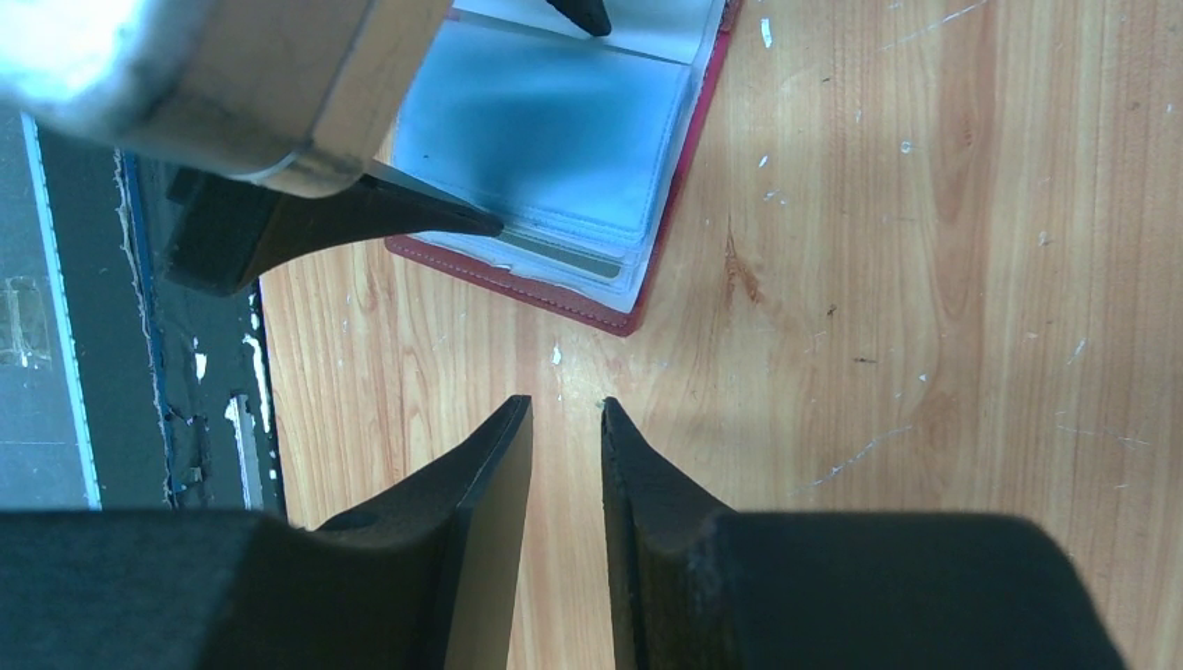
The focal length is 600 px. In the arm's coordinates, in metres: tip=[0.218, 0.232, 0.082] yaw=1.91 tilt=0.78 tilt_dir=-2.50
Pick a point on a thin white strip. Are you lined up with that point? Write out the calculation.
Thin white strip: pixel (50, 243)
Going straight down, the gripper lands at: (622, 364)
Error right in the picture ~ -0.289 m
Error up in the picture ~ 0.043 m
Picture right, in the arm's axes = (cos(yaw), sin(yaw)) = (cos(1.91), sin(1.91)) = (-0.333, 0.943)
Picture up, in the arm's axes = (-sin(yaw), cos(yaw)) = (-0.943, -0.333)
Move = error right * picture right + error up * picture up = -0.289 * (-0.333, 0.943) + 0.043 * (-0.943, -0.333) = (0.056, -0.287) m
Target = tip + move = (0.218, 0.232) + (0.056, -0.287) = (0.274, -0.055) m
Distance to move = sqrt(0.056**2 + (-0.287)**2) = 0.292 m
Lined up (within 0.02 m)? 0.292 >= 0.02, so no
